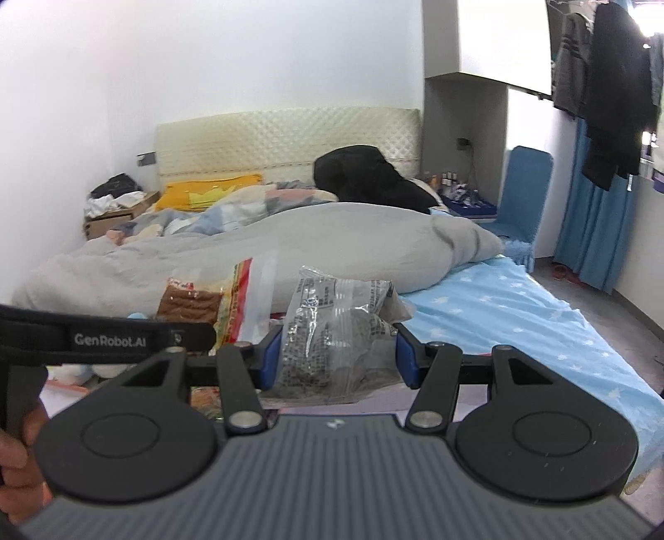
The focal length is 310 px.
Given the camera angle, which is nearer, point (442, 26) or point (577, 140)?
point (442, 26)

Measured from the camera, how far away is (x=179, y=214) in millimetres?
1337

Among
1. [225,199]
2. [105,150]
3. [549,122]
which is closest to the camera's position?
[225,199]

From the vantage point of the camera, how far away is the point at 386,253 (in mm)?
829

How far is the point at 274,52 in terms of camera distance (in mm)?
1697

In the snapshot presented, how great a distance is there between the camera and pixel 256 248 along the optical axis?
0.891m

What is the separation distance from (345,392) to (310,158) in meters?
1.938

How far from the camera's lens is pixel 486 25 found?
125.2 cm

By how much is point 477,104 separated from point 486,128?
0.646 feet

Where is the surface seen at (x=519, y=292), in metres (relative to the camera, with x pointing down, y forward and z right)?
(0.104, 0.800, 0.546)

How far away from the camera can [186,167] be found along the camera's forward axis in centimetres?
182.5

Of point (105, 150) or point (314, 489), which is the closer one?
point (314, 489)

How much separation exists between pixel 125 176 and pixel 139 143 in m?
0.265

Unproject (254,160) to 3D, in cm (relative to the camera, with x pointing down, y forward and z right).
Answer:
(-62.5, 187.3, -52.9)

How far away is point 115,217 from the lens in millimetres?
1533

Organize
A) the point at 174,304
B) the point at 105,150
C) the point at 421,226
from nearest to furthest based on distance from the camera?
the point at 174,304 < the point at 421,226 < the point at 105,150

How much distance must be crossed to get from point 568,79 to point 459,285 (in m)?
1.145

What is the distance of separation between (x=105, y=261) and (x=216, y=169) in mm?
1257

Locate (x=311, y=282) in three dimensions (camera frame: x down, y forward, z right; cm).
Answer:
(1.2, 14.5, -1.2)

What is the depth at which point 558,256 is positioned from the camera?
2.024 m

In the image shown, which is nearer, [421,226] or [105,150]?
[421,226]

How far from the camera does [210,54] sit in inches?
64.44

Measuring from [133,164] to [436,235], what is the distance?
215.4 cm
